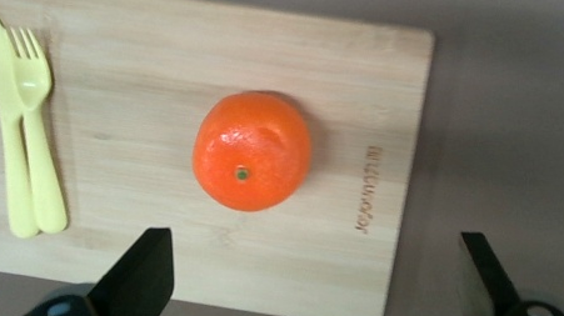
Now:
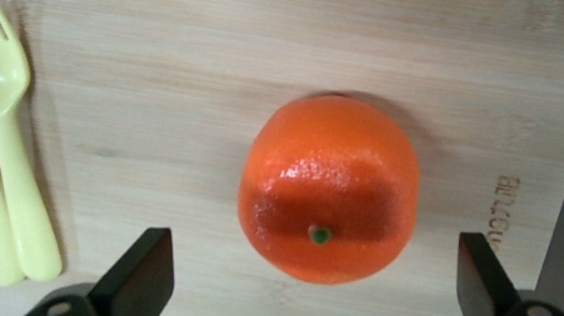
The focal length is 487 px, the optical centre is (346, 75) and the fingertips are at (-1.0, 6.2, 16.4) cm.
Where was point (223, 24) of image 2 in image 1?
[184, 47]
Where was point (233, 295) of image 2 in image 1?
[191, 240]
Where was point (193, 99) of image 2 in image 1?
[164, 97]
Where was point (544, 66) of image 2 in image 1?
[390, 73]
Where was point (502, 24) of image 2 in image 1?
[361, 46]
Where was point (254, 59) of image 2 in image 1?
[204, 70]
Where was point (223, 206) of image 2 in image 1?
[184, 173]
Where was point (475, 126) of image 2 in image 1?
[350, 113]
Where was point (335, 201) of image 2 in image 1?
[251, 153]
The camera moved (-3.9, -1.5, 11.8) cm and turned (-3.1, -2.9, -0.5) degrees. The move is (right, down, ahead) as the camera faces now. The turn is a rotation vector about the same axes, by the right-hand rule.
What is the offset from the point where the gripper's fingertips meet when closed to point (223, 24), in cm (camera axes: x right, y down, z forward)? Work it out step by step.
Match in image 1: (184, 47)
Lens distortion: small, but there's too little parallax to triangulate reliably
Depth by eye: about 21.6 cm
Right of the camera = (x - centre x) * depth / focal length = (223 - 346) * 21.6 / 487 = -5.5 cm
Down from the camera = (y - centre y) * depth / focal length = (24 - 75) * 21.6 / 487 = -2.3 cm
Offset = (right, down, depth) - fingertips = (-5.5, -2.3, 21.6) - (-1.0, 6.2, 16.4) = (-4.5, -8.5, 5.2) cm
Would closing now pinch that exact spot? no
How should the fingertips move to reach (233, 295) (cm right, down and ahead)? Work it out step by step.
Match in image 1: (191, 240)
Lens distortion: small
Without the rotation = (191, 240) rotated by (3.1, 2.9, 0.5) degrees = (219, 208)
Shift in y = 208 - 295 = -87 px
Pixels from centre = 208 - 75 = 133 px
Depth = (focal length * move down - pixels from centre * move ahead) / shift = (487 * (-1.5) - 133 * 11.8) / (-87) = (-730.5 - 1569.4) / (-87) = -2299.9 / (-87) = 26.4 cm
Right of the camera: about -6.2 cm
Down from the camera: about 12.1 cm
Offset = (right, down, depth) - fingertips = (-6.2, 12.1, 26.4) - (-1.0, 6.2, 16.4) = (-5.2, 5.9, 10.0) cm
Would closing now pinch that exact spot? no
